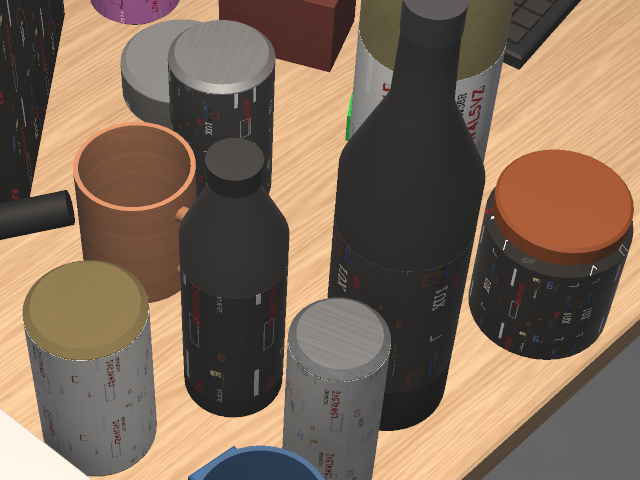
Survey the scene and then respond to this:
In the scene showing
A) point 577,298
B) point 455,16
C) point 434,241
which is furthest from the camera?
point 577,298

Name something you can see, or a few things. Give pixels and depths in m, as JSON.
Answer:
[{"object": "jar", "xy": [550, 254], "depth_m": 0.844}, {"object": "can", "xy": [92, 365], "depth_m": 0.765}]

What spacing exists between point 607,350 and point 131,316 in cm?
32.3

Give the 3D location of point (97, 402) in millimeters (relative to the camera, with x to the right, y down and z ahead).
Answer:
(-119, 87, 791)

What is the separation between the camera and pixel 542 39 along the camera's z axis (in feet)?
3.612

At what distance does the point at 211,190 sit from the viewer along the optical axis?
76.5 cm

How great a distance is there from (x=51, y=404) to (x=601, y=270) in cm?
32.0

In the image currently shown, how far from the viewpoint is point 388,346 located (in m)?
0.759

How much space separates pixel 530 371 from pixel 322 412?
194 mm

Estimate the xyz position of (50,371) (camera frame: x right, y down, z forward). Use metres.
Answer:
(-0.141, 0.069, 0.776)

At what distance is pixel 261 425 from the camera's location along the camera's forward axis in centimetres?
87.9

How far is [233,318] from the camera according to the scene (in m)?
0.808

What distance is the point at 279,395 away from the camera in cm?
89.4

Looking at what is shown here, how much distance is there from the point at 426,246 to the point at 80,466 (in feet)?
0.798

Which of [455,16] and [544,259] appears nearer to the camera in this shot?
[455,16]

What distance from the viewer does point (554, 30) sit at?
3.665 ft

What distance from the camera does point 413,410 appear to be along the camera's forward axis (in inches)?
34.26

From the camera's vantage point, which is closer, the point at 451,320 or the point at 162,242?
the point at 451,320
